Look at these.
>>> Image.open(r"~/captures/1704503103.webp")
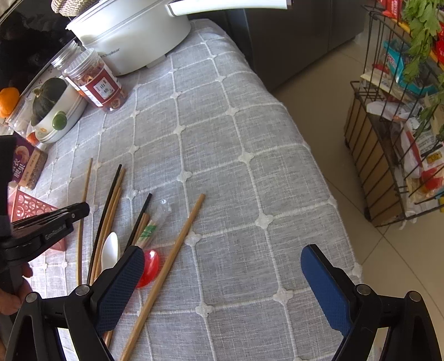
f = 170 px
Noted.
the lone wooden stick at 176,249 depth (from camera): 0.192 m
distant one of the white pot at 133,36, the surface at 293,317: the white pot at 133,36
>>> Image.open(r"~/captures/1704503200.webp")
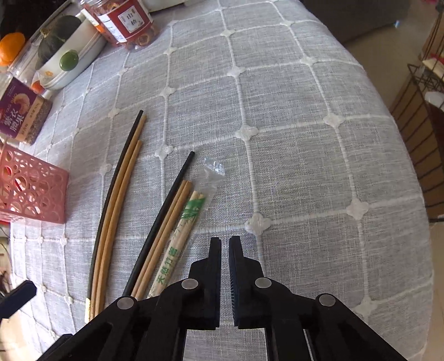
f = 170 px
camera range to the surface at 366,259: 0.108 m
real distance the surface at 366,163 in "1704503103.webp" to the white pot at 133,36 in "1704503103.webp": 0.542 m
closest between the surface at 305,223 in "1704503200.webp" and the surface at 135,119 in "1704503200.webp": the surface at 305,223 in "1704503200.webp"
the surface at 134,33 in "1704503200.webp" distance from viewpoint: 0.196 m
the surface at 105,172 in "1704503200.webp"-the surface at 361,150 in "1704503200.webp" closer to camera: the surface at 361,150 in "1704503200.webp"
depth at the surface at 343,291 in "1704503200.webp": 0.107 m
